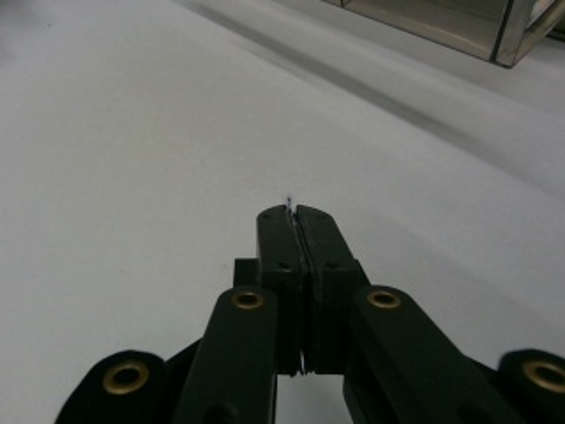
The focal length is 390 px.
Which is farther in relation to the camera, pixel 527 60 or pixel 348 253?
pixel 527 60

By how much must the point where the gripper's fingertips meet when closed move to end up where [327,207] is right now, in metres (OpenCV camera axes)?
(0.017, -0.008, 0.050)

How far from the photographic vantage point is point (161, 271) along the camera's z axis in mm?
161

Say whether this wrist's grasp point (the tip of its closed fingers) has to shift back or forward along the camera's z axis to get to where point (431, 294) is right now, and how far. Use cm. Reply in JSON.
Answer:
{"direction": "forward", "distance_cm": 2.4}

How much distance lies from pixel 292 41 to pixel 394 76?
68 mm

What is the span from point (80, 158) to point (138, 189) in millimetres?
51

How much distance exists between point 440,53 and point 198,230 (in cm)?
15.1

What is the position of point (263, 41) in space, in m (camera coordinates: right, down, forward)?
(-0.012, -0.104, 0.234)

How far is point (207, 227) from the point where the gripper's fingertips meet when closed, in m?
0.066

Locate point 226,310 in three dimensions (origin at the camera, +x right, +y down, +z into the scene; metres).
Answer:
(-0.010, 0.017, 0.067)

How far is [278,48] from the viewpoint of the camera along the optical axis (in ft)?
0.747

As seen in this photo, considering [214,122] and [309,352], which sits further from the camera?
[214,122]

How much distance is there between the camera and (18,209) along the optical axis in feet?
0.645

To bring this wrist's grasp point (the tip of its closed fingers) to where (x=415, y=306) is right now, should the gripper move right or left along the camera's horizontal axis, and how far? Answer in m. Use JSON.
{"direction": "right", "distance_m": 0.022}

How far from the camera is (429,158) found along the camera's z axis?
0.548ft

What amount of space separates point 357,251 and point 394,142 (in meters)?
0.057

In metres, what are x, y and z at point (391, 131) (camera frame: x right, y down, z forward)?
(0.049, -0.037, 0.179)

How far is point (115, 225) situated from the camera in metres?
0.179

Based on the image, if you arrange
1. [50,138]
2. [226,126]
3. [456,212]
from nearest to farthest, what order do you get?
[456,212] < [226,126] < [50,138]

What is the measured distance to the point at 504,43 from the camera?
0.134 metres

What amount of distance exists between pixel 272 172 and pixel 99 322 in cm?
9.9

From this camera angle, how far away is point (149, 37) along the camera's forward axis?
263mm

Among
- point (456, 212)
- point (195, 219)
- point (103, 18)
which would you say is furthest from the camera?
point (103, 18)

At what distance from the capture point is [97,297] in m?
0.159

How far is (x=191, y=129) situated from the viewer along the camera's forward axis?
204mm

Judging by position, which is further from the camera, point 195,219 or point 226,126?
point 226,126

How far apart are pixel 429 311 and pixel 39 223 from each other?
18.5 centimetres
